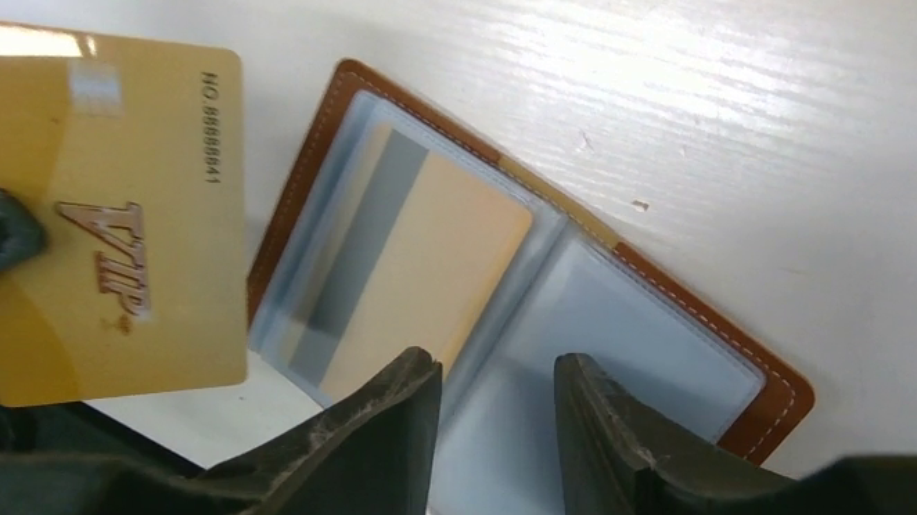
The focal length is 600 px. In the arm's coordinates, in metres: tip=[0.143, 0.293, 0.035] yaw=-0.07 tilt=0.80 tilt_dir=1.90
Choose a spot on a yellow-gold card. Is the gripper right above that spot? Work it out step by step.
Yellow-gold card: pixel (92, 119)
Where the gripper would land: (522, 346)
Gap right in the picture ≈ -0.073 m
Gap up in the picture ≈ 0.057 m
Picture right, in the arm's axes = (cos(yaw), sin(yaw)) = (cos(-0.07), sin(-0.07)) = (0.998, -0.070)
Picture up, in the arm's axes = (-sin(yaw), cos(yaw)) = (0.070, 0.998)
Move = gap right × picture right + gap up × picture up = -0.073 × (0.998, -0.070) + 0.057 × (0.070, 0.998) = (-0.069, 0.062) m
Goal = tip + move = (0.143, 0.293) + (-0.069, 0.062) = (0.074, 0.355) m
Distance to move = √((-0.069)² + 0.062²) = 0.093 m
Lined up (within 0.02 m)? 0.093 ≥ 0.02, so no
